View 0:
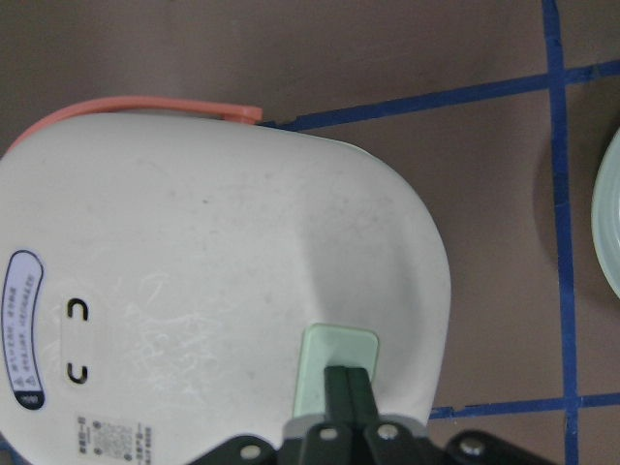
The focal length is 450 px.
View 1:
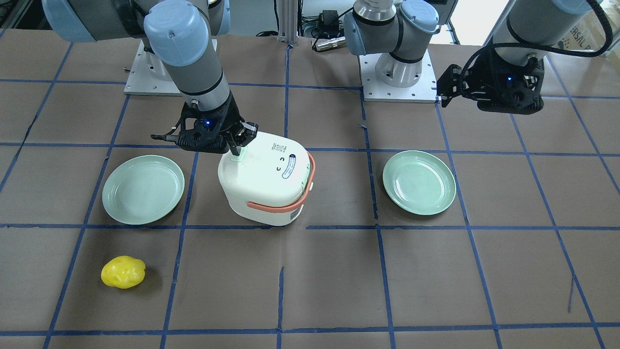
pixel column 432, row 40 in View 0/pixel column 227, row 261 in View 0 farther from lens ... pixel column 432, row 40 in View 0
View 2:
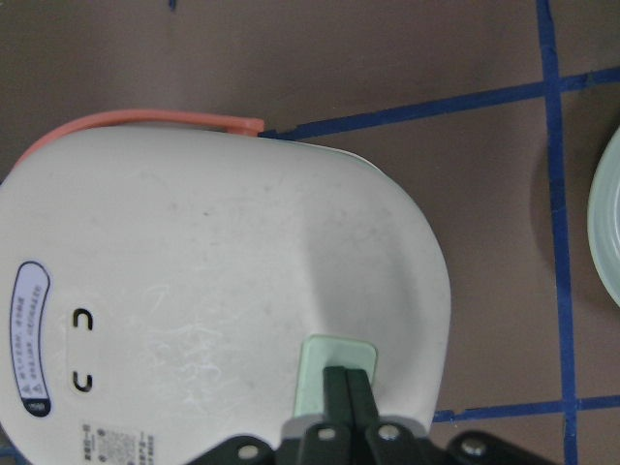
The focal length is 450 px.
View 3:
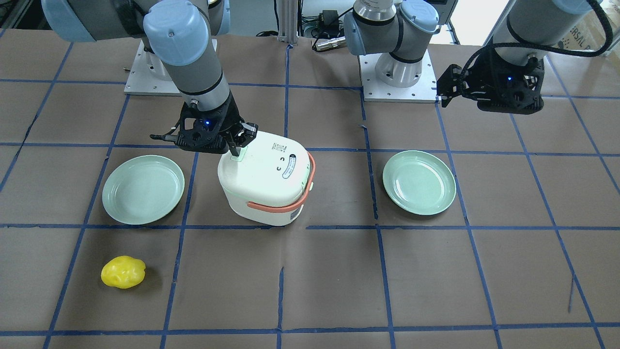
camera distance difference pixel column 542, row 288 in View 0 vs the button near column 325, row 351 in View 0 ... 6.7 inches
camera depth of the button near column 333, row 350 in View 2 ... 6.1 inches
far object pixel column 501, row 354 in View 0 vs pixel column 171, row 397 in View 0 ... pixel column 501, row 354 in View 0
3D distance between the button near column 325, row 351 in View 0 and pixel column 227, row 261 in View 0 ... 1.8 inches
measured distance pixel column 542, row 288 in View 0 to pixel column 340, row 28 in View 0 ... 9.1 inches
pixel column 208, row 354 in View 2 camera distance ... 6.3 inches
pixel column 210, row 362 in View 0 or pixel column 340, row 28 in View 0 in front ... pixel column 210, row 362 in View 0
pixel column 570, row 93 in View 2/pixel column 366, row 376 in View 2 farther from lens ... pixel column 570, row 93 in View 2
